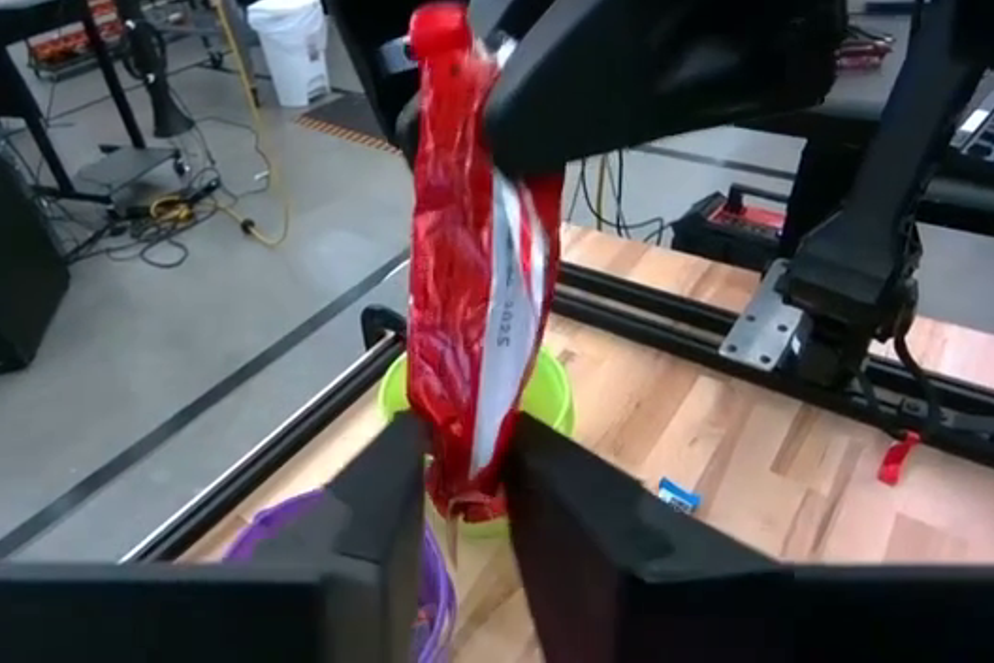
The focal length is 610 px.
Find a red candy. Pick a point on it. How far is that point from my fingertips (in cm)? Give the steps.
Where the fingertips would meet: pixel (464, 436), depth ≈ 11.0 cm
Red candy: pixel (469, 289), depth ≈ 9.6 cm
Forward = object depth − fingertip depth = 9.6 − 11.0 = -1.4 cm
Right of the fingertips ≈ 0.0 cm
Down from the fingertips ≈ -2.5 cm
Total distance = √(forward² + right² + down²) = √((-1.4)² + 0.0² + (-2.5)²) = 2.9 cm
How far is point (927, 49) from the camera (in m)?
0.406
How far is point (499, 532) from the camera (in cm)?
49.7
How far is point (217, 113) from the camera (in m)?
4.063
